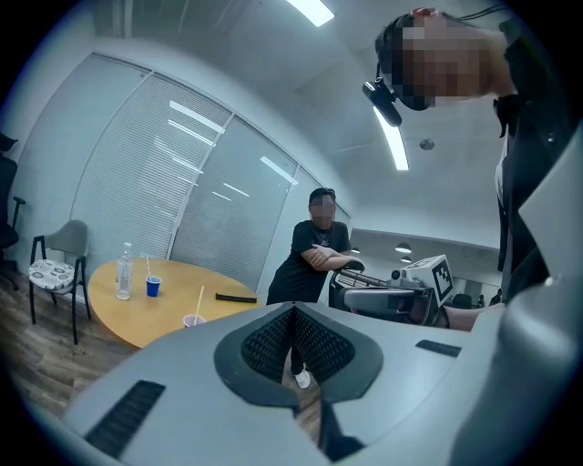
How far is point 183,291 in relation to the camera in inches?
24.01

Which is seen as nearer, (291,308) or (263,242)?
(291,308)

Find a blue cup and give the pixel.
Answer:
(152,286)

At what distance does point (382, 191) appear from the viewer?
2977 millimetres

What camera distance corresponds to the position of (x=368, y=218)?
3.096 metres

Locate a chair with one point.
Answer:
(56, 272)

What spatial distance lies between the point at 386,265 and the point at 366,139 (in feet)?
15.531

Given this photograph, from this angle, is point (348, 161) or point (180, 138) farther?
point (348, 161)

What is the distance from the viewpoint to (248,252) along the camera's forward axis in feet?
5.231

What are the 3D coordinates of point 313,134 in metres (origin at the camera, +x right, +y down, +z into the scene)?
(0.382, -1.728, 2.076)

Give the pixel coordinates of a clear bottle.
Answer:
(123,270)

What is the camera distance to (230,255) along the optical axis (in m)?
1.449

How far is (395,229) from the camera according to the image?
2644 mm

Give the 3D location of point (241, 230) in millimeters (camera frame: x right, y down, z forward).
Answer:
(-567, -30, 1510)

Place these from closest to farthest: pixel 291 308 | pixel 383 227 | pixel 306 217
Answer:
1. pixel 291 308
2. pixel 306 217
3. pixel 383 227

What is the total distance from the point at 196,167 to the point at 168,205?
440 mm

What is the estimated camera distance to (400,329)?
2.30 inches

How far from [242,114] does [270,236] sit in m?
1.570

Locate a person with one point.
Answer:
(313,258)

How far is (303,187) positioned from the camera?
6.779ft

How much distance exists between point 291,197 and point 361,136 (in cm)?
166.3
